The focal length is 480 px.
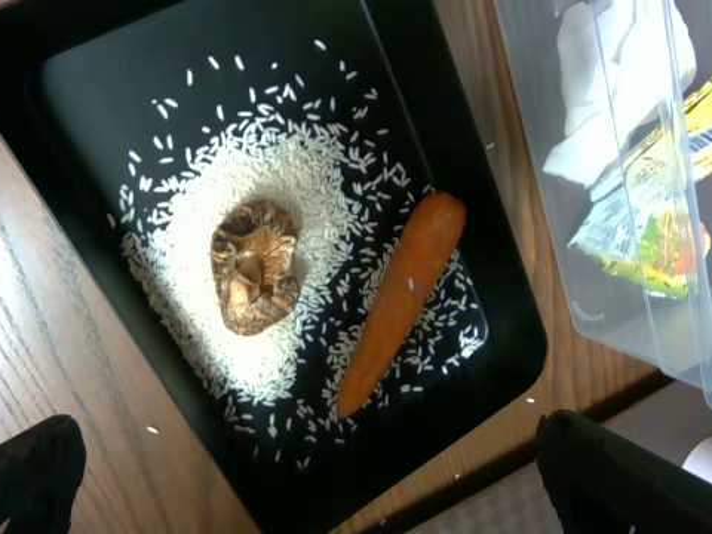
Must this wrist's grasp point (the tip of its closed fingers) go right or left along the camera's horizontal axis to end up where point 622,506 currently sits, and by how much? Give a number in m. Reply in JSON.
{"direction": "right", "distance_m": 0.050}

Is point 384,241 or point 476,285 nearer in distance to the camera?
point 384,241

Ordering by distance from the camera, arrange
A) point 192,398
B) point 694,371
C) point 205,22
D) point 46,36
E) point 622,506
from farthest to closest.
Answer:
1. point 694,371
2. point 192,398
3. point 205,22
4. point 46,36
5. point 622,506

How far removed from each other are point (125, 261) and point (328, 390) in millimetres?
132

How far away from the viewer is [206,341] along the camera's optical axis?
0.796 ft

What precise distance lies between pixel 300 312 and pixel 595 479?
0.630ft

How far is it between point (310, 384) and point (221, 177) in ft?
0.408

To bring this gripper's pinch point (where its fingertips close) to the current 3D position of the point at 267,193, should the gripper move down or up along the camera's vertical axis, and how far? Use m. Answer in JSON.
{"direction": "up", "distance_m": 0.071}

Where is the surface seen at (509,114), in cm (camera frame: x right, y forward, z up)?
(9.0, 29.5, 9.0)

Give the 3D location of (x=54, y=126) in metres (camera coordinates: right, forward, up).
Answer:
(-0.133, 0.200, 0.062)

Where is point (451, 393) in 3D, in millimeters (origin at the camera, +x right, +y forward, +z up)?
(59, 307, -79)

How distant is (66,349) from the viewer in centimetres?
22.0

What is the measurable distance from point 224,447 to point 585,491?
0.213 metres

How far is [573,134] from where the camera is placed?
10.89 inches

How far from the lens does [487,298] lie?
0.993 ft

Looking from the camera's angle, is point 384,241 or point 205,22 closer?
point 205,22

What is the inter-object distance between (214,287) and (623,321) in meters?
0.243

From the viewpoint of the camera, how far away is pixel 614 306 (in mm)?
307

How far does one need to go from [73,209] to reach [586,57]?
255 mm

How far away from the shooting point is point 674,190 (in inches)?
9.13

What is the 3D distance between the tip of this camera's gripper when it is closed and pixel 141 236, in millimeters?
164

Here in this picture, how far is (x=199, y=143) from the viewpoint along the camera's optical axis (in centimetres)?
22.5

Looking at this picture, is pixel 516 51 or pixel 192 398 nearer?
pixel 192 398

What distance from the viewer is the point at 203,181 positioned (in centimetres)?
22.9

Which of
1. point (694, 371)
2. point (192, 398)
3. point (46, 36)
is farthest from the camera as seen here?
point (694, 371)

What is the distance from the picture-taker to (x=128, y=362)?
23.2 centimetres

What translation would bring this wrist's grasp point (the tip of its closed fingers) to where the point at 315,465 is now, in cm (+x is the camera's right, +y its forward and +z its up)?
(-1.5, 18.8, -8.3)
